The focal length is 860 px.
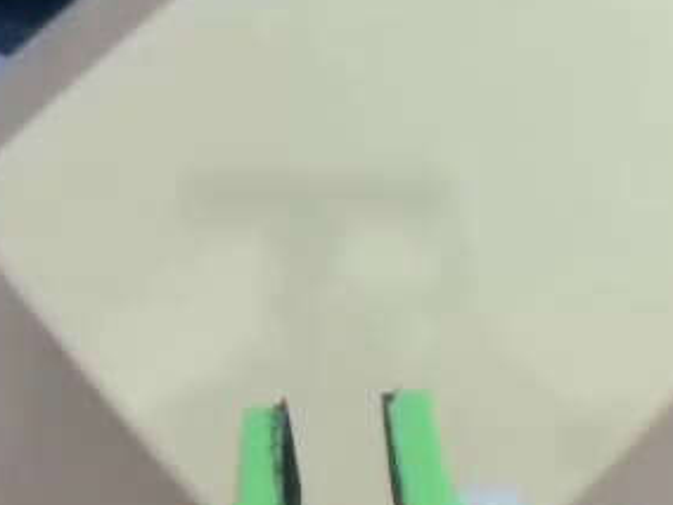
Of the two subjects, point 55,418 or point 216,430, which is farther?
point 55,418

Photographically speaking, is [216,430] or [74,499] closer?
[216,430]

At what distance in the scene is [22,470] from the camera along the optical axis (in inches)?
15.19

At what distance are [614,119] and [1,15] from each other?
1.594ft

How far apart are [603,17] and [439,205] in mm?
88

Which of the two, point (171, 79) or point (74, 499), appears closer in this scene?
point (171, 79)

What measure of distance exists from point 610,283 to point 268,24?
141 millimetres

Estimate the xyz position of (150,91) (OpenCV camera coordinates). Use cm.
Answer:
(-6.1, -5.2, 27.4)

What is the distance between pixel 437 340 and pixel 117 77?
13.5 centimetres

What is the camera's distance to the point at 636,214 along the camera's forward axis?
0.901ft

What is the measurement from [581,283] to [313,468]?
104 mm

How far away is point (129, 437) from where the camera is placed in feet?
1.27

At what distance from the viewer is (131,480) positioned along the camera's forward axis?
0.39m

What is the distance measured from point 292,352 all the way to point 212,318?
0.03 meters

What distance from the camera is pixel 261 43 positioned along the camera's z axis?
0.28 meters

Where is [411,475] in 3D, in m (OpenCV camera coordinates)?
(0.011, 0.032, 0.122)

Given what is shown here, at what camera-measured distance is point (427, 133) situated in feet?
0.90

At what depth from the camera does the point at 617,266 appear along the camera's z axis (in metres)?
0.27

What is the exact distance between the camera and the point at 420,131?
0.902 ft

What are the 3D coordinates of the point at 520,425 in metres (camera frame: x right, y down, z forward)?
(0.059, 0.056, 0.269)

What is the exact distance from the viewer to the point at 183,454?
0.871 ft
